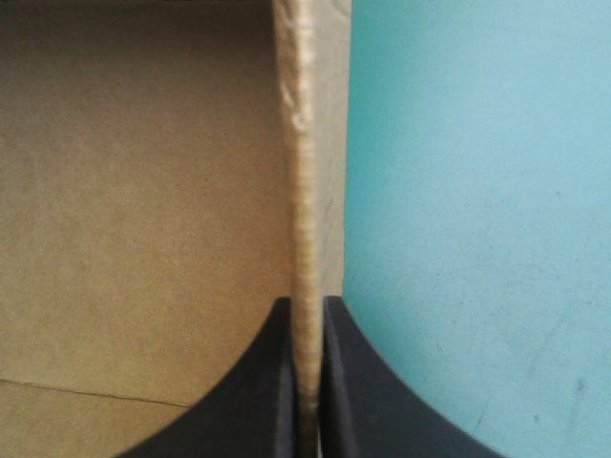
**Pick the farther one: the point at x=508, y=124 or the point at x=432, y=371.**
point at x=508, y=124

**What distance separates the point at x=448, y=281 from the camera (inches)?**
14.8

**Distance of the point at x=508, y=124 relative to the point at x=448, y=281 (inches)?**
6.0

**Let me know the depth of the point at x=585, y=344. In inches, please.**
13.3

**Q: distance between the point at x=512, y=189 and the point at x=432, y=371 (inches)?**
6.4

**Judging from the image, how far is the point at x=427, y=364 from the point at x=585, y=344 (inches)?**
4.4

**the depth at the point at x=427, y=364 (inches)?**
14.0

